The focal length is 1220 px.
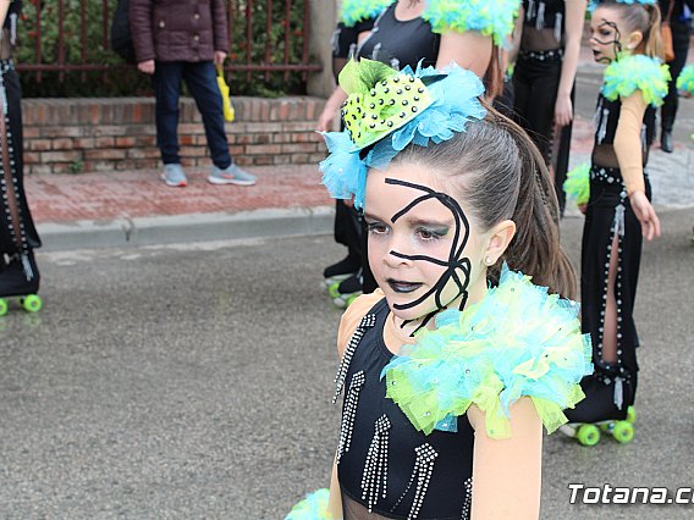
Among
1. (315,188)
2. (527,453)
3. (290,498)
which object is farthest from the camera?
(315,188)

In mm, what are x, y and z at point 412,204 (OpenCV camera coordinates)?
(115, -98, 2159)

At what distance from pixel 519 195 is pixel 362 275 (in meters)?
3.71

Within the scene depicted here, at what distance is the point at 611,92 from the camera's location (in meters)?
4.72

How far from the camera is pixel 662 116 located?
38.2 feet

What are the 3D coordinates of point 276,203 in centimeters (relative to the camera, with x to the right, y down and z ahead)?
(-51, -41, 887)

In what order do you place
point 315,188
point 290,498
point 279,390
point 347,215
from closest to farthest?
point 290,498, point 279,390, point 347,215, point 315,188

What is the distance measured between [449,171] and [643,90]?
2.65 m

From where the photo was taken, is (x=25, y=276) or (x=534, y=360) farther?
(x=25, y=276)

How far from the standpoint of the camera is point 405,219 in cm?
217

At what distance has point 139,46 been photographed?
896 centimetres

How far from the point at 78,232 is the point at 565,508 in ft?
14.3

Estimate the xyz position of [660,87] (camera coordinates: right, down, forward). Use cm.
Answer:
(119, -66, 465)

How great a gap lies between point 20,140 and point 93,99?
3.54 meters

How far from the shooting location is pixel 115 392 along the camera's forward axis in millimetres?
5380

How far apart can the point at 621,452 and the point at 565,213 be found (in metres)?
4.51

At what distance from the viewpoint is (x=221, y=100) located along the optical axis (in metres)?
9.18

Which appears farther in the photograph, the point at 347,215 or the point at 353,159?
the point at 347,215

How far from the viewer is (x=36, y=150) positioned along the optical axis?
9365 mm

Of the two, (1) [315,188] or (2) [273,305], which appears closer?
(2) [273,305]

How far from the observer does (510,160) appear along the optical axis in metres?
2.28

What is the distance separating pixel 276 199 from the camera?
8.98 meters

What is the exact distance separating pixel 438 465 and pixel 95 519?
2.37 m
